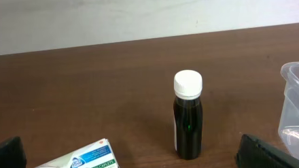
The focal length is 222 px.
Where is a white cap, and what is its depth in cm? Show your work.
Position in the image: (188, 84)
Edges: (188, 70), (188, 99)
Size in the image = 99 - 70 = 29 px
Real size ≈ 3.3 cm
Distance from the camera = focal length × real size / size in the image = 222 × 3.3 / 29 = 25.3 cm
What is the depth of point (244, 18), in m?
0.595
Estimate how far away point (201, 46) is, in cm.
55.0
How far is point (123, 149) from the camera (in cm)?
30.6
